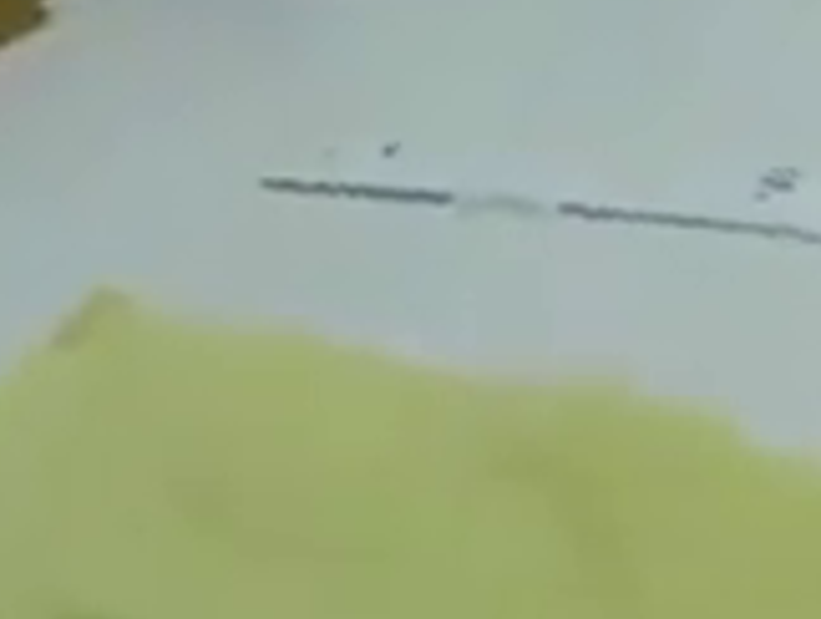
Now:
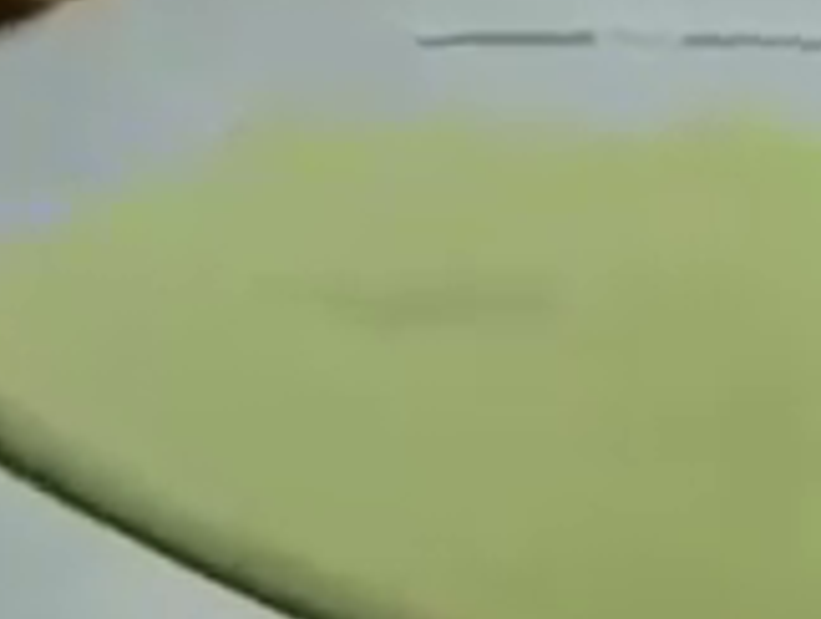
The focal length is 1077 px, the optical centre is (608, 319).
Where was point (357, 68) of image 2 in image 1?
[187, 214]
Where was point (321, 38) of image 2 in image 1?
[167, 158]
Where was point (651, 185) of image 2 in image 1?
[439, 519]
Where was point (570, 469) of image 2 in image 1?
out of view
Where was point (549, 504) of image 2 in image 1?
out of view
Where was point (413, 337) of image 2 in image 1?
out of view
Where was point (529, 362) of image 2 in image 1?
out of view
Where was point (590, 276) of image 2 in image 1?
out of view
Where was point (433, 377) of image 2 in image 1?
out of view
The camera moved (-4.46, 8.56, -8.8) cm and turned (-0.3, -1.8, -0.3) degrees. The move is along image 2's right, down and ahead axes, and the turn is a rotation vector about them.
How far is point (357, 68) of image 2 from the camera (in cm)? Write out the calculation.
Match in image 1: (187, 214)
Lens distortion: too large to triangulate
Estimated depth ≈ 57.5 cm
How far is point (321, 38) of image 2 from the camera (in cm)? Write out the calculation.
Match in image 1: (167, 158)
Lens distortion: too large to triangulate
Estimated depth ≈ 65.6 cm
